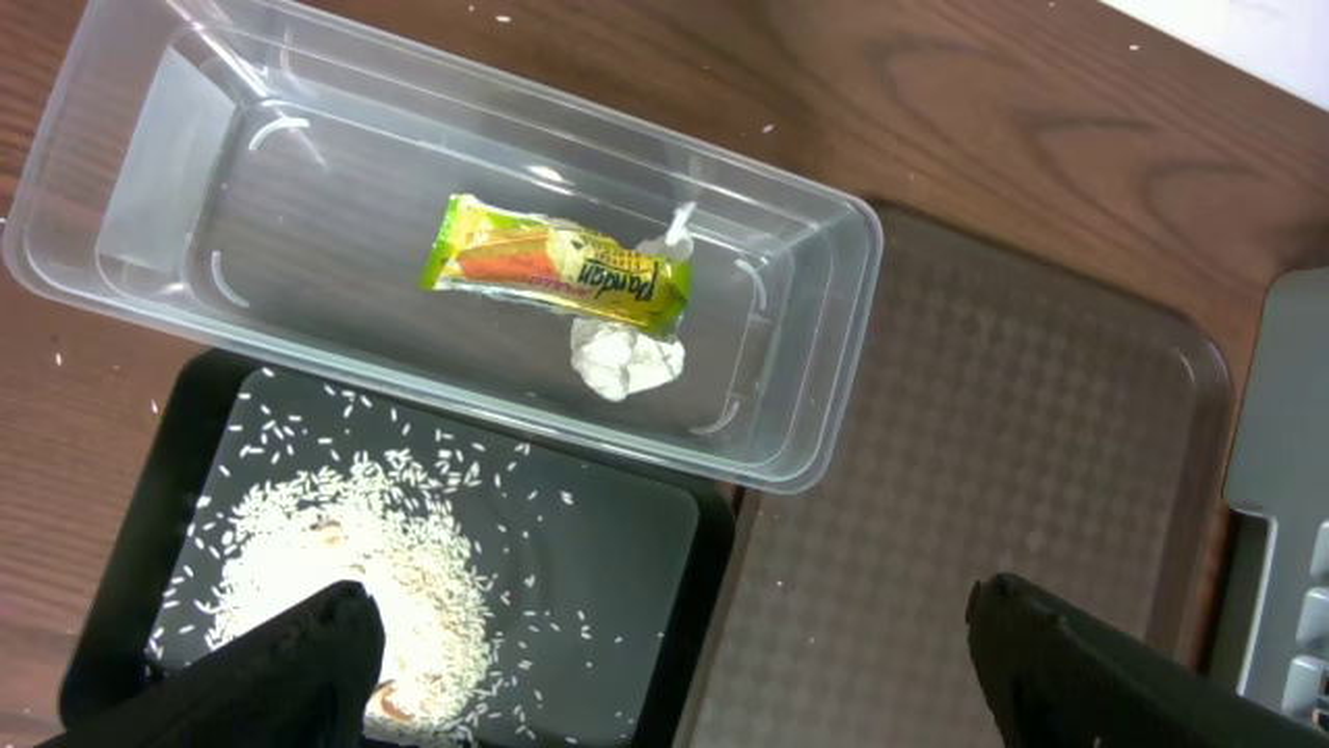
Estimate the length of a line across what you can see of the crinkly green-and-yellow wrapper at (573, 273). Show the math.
Physical size ≈ 13.2 cm
Edge pixels: (436, 239), (686, 301)
Size in pixels = √((686 − 436)² + (301 − 239)²) = 258 px
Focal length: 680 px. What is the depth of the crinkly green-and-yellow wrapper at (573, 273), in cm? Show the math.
Depth = focal length × physical size ÷ size in pixels = 680 × 13.2 ÷ 258 = 34.8 cm
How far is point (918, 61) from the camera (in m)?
0.42
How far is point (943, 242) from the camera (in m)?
0.41
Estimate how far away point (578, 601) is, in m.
0.37
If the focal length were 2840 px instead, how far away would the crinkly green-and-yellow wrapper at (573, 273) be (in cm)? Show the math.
Depth = focal length × physical size ÷ size in pixels = 2840 × 13.2 ÷ 258 = 145.3 cm
